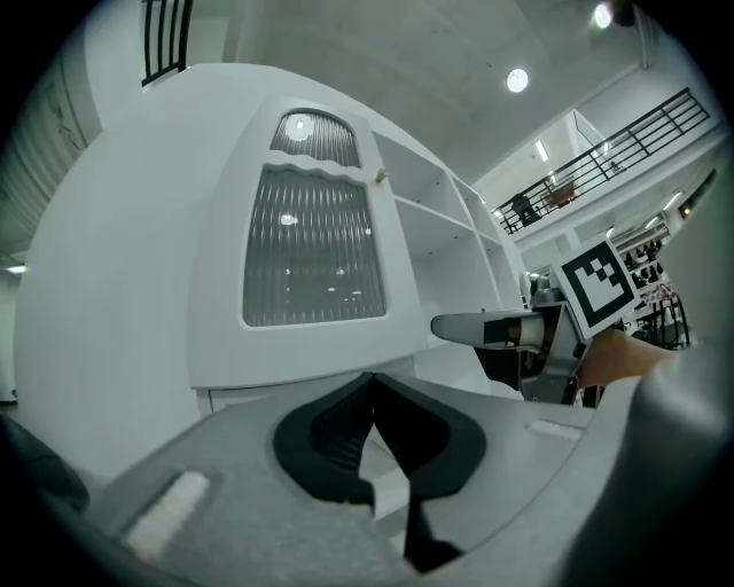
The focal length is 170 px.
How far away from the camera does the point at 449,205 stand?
23.85 inches

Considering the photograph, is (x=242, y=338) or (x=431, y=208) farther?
(x=431, y=208)

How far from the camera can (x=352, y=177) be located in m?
0.275

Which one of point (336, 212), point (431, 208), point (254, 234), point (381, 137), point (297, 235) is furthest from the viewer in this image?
point (431, 208)

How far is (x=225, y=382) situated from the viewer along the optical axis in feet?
0.412

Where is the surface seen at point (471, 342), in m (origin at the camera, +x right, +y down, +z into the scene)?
(0.096, 0.048, 0.144)

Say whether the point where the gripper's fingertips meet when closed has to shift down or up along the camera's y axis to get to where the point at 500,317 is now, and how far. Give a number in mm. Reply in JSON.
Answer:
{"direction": "up", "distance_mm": 31}

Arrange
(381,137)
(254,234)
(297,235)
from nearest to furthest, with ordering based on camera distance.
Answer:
(254,234)
(297,235)
(381,137)

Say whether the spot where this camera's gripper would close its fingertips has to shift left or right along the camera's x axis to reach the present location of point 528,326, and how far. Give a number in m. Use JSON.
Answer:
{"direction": "right", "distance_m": 0.126}

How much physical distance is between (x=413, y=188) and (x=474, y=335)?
74.0 cm

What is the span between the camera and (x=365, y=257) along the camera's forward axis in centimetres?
24.6

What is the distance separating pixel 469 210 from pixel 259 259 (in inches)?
38.52

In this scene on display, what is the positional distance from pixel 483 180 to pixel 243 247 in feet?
20.724

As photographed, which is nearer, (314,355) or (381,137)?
(314,355)

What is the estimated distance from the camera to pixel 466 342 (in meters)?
0.149

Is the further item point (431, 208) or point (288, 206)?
point (431, 208)

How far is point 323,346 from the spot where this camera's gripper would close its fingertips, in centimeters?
9.2

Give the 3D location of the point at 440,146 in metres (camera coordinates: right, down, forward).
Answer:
(1.932, -3.882, 3.622)

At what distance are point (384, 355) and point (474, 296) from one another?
0.477m

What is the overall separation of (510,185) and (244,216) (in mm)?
6051

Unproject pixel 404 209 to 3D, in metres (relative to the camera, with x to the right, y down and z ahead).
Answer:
(0.086, -0.198, 0.391)

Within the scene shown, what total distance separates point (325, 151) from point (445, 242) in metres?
0.490

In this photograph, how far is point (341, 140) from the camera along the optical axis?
0.306 metres

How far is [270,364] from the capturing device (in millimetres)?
151

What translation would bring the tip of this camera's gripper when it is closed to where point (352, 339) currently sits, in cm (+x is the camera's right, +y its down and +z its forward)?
(-2.7, 0.4, 8.8)

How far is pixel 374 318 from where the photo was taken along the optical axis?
0.721 ft

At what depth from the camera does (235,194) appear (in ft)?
0.573
